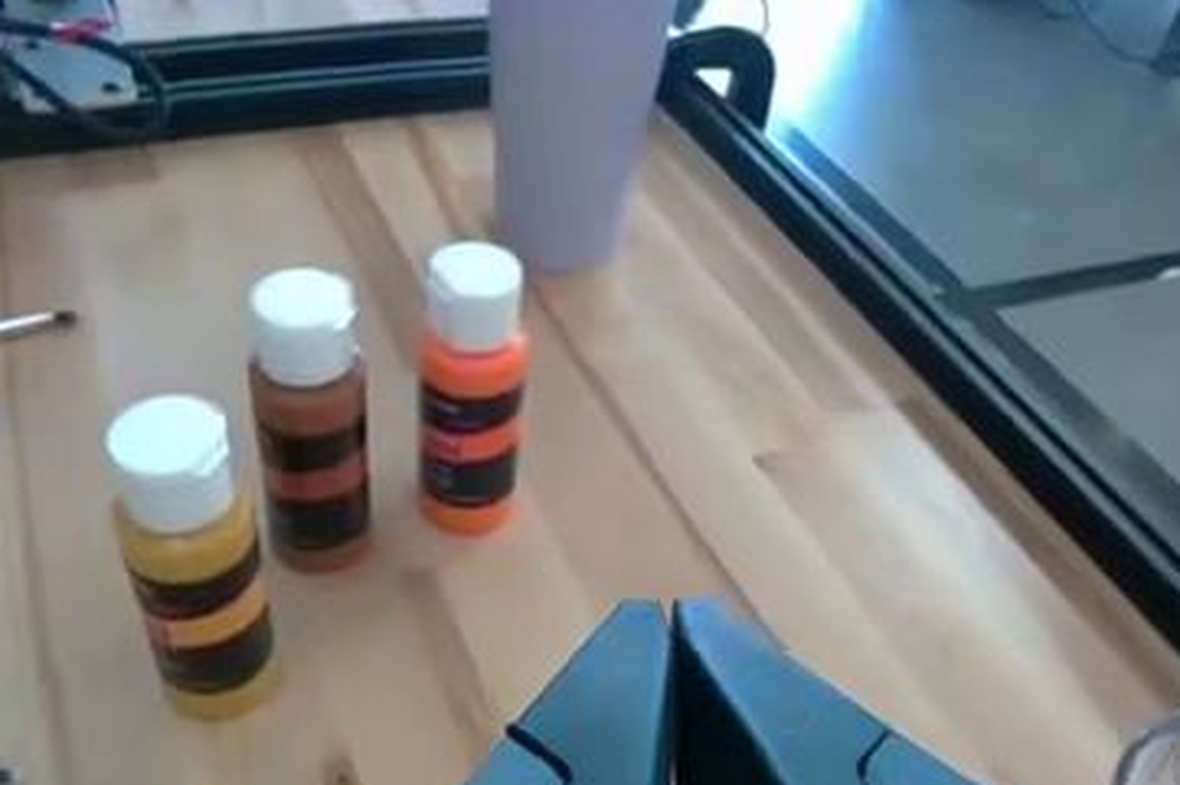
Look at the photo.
1. Suppose the photo is turned upside down. Does the white cap at x=171, y=436 end up nearer the top than the purple cup?
(A) no
(B) yes
(B)
2. Suppose a radar at the camera lens pinged once. Would the echo off the purple cup arrive before the echo off the bottle at x=184, y=518?
(A) no
(B) yes
(A)
3. Moving the center of a region of interest from the white cap at x=171, y=436 over to the purple cup, is the horizontal move to the left or right?
(A) right
(B) left
(A)
4. Is pulling the white cap at x=171, y=436 to the left in the photo a way to move it away from the purple cup?
(A) no
(B) yes
(B)
5. If a background remover erased everything farther away than the nearer of the purple cup and the white cap at x=171, y=436, would the purple cup survive?
(A) no
(B) yes
(A)
6. If you index the photo as a matrix with rows counted from the top, does the white cap at x=171, y=436 sit in an earlier row than the purple cup?
(A) yes
(B) no
(B)
